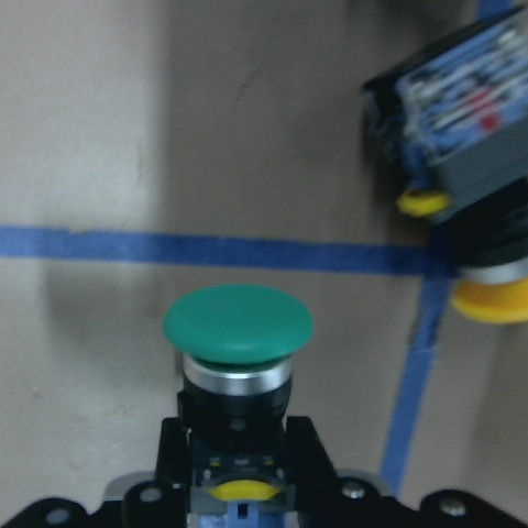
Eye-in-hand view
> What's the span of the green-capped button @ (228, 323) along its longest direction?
1.5 inches
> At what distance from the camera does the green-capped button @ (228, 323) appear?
5.0 inches
